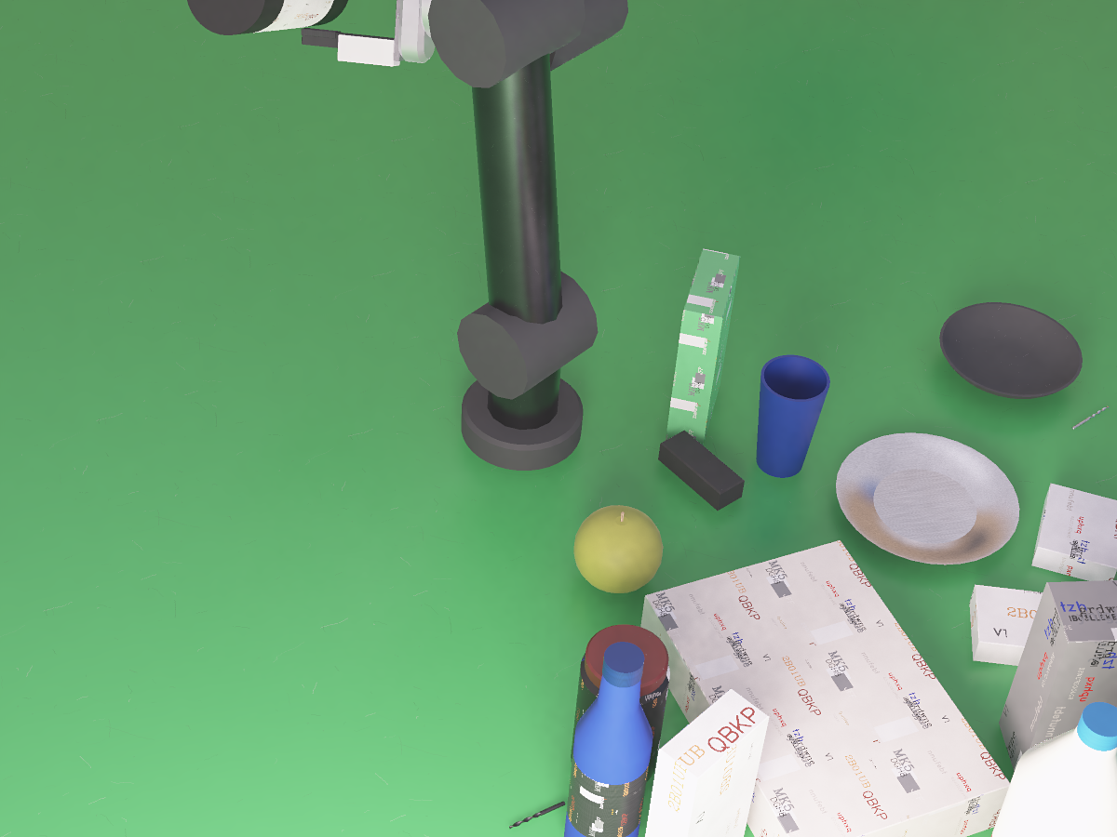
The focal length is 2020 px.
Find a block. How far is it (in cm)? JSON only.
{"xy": [701, 470], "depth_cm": 193.4}
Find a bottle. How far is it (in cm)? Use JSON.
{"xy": [611, 752], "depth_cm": 153.0}
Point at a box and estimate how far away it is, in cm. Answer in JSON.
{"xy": [703, 344], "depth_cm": 190.2}
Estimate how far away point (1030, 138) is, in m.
2.414
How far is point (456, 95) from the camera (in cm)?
240.5
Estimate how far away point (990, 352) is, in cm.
211.9
